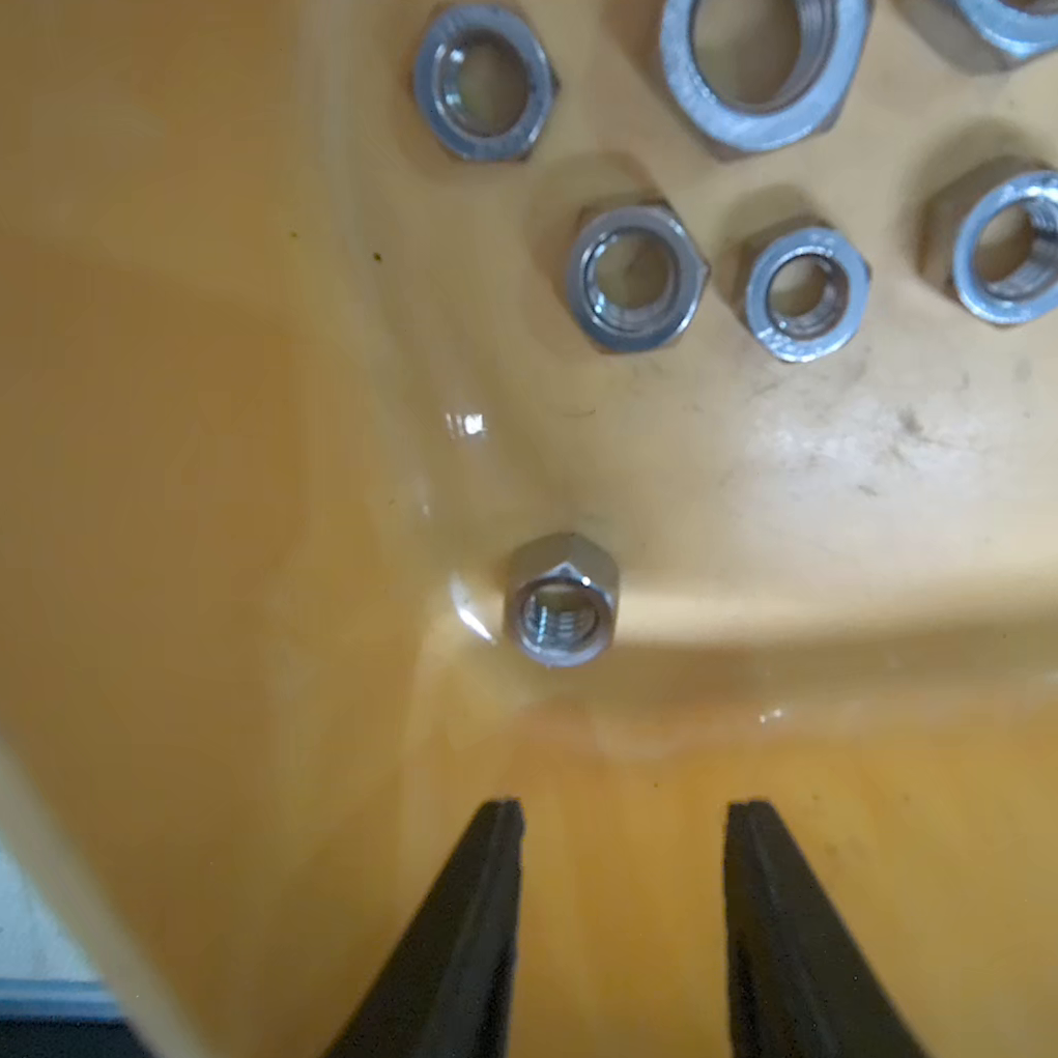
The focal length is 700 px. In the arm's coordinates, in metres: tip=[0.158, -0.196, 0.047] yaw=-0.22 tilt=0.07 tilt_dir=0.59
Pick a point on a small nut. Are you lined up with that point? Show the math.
Small nut: pixel (562, 604)
Going straight down, the gripper lands at: (622, 628)
Offset right in the picture ≈ -0.012 m
Offset up in the picture ≈ 0.007 m
Picture right, in the arm's axes = (cos(yaw), sin(yaw)) = (cos(-0.22), sin(-0.22)) = (0.976, -0.218)
Picture up, in the arm's axes = (-sin(yaw), cos(yaw)) = (0.218, 0.976)
Move = offset right · picture right + offset up · picture up = -0.012 · (0.976, -0.218) + 0.007 · (0.218, 0.976) = (-0.010, 0.009) m
Target = tip + move = (0.158, -0.196) + (-0.010, 0.009) = (0.148, -0.187) m
Length of the move = √((-0.010)² + 0.009²) = 0.013 m
Lined up (within 0.02 m)? 0.013 < 0.02, so yes
